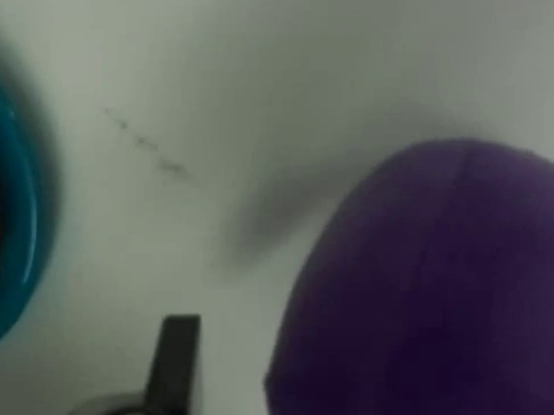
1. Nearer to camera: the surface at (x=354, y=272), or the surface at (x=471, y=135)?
surface at (x=354, y=272)
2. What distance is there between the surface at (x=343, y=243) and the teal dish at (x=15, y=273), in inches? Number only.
3.6
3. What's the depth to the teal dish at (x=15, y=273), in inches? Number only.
7.7
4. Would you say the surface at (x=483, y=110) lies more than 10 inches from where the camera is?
No.
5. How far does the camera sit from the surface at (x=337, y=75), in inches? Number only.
7.2
